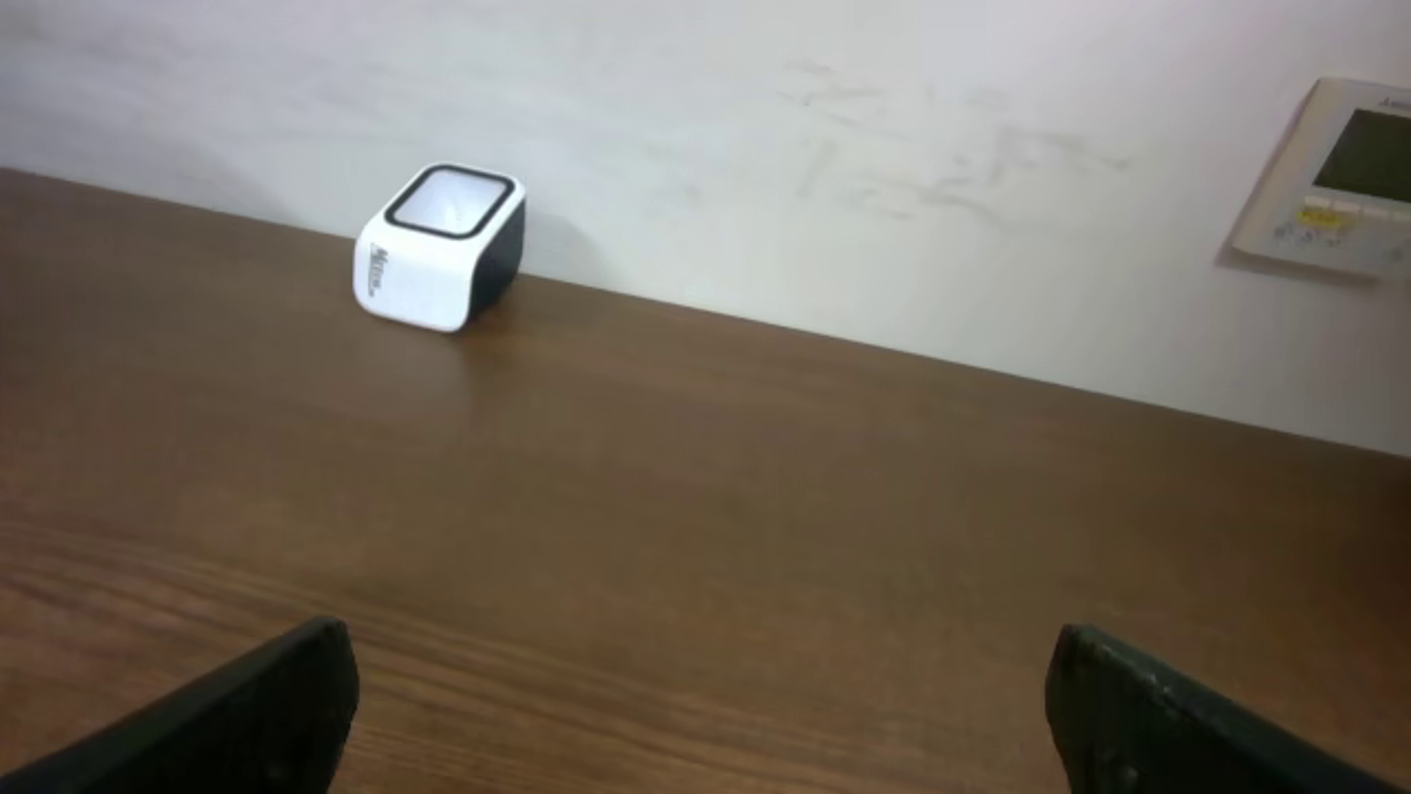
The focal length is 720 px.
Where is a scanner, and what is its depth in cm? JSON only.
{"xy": [442, 245], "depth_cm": 49.7}
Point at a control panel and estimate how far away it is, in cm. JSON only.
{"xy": [1334, 179], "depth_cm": 49.2}
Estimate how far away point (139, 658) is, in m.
0.26
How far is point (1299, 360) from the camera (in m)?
0.57
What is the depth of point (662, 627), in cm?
31.4
